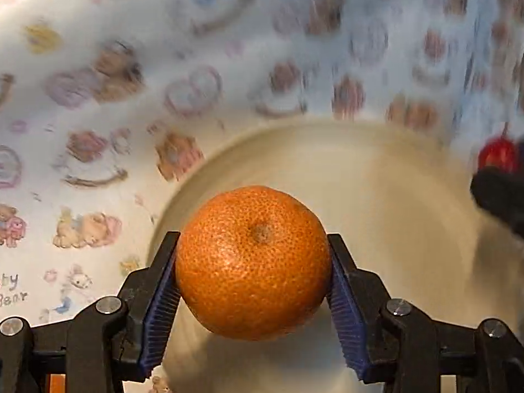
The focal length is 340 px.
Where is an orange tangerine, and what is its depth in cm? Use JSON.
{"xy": [252, 262], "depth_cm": 8.5}
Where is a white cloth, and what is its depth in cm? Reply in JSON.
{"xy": [74, 115], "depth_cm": 16.8}
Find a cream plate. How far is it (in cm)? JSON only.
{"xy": [407, 203], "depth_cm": 18.8}
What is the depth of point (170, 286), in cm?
9.3
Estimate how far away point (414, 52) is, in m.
0.23
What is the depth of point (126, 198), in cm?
20.7
